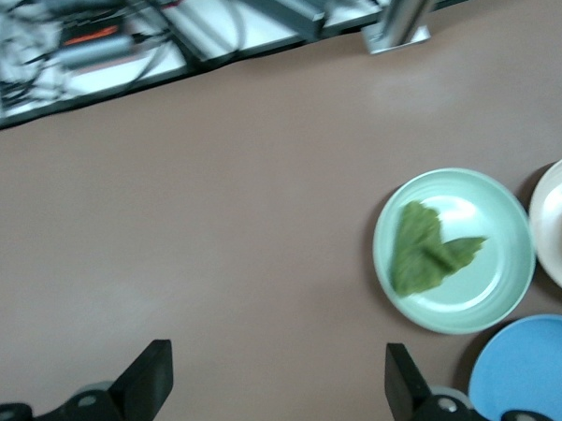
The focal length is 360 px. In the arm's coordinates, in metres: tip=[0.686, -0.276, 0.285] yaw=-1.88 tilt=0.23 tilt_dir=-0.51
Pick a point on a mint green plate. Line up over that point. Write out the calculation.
Mint green plate: pixel (474, 205)
Spot straight below the gripper: (284, 306)
Offset right in the picture ≈ 0.243 m
Offset up in the picture ≈ 0.120 m
Picture right, in the arm's axes = (cos(yaw), sin(yaw)) = (cos(-1.88), sin(-1.88)) = (-0.304, -0.953)
Picture up, in the arm's axes = (-sin(yaw), cos(yaw)) = (0.953, -0.304)
Move = offset right · picture right + offset up · picture up = 0.243 · (-0.304, -0.953) + 0.120 · (0.953, -0.304) = (0.040, -0.268) m
Target = tip + move = (0.686, -0.276) + (0.040, -0.268) = (0.726, -0.544) m
Length of the move = √(0.040² + (-0.268)²) = 0.271 m
Lined up before the move (within 0.02 m)? 0.271 ≥ 0.02, so no
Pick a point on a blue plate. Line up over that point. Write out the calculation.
Blue plate: pixel (539, 364)
Spot straight below the gripper: (284, 306)
Offset right in the picture ≈ 0.308 m
Offset up in the picture ≈ -0.078 m
Picture right, in the arm's axes = (cos(yaw), sin(yaw)) = (cos(-1.88), sin(-1.88)) = (-0.304, -0.953)
Picture up, in the arm's axes = (-sin(yaw), cos(yaw)) = (0.953, -0.304)
Move = offset right · picture right + offset up · picture up = 0.308 · (-0.304, -0.953) + (-0.078) · (0.953, -0.304) = (-0.168, -0.270) m
Target = tip + move = (0.686, -0.276) + (-0.168, -0.270) = (0.518, -0.546) m
Length of the move = √((-0.168)² + (-0.270)²) = 0.318 m
Lined up before the move (within 0.02 m)? 0.318 ≥ 0.02, so no
